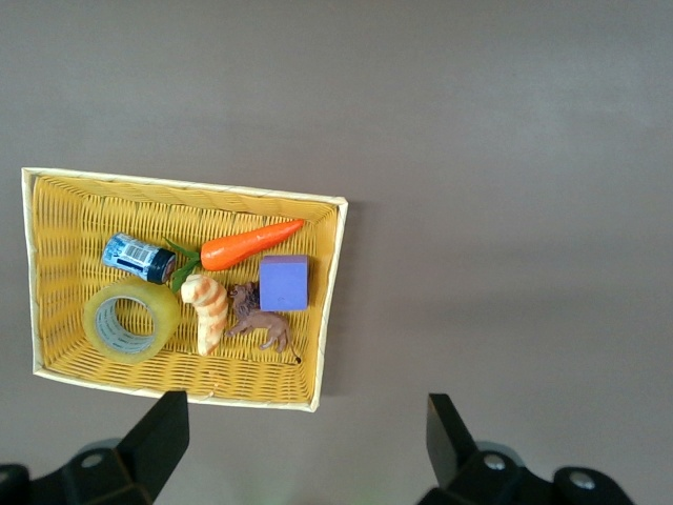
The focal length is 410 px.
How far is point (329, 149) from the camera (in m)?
0.543
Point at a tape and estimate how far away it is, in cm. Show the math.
Pixel: (113, 341)
Edges: (98, 351), (164, 285)
Apparent span = √((164 − 98)² + (351 − 285)²) = 93 px
True span ≈ 12.1 cm
Depth = focal length × true span / apparent span = 410 × 12.1 / 93 = 53.3 cm
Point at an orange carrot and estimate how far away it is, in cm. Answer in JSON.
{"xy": [221, 253], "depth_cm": 53.2}
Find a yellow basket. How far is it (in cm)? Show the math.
Pixel: (74, 209)
Edges: (29, 276), (330, 306)
Apparent span = √((330 − 29)² + (306 − 276)²) = 302 px
True span ≈ 38.3 cm
Depth = focal length × true span / apparent span = 410 × 38.3 / 302 = 52.0 cm
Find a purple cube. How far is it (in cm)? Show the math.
Pixel: (284, 274)
Edges: (283, 256), (283, 310)
Apparent span = 310 − 256 = 54 px
True span ≈ 7.0 cm
Depth = focal length × true span / apparent span = 410 × 7.0 / 54 = 53.1 cm
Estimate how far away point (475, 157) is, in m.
0.547
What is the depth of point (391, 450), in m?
0.640
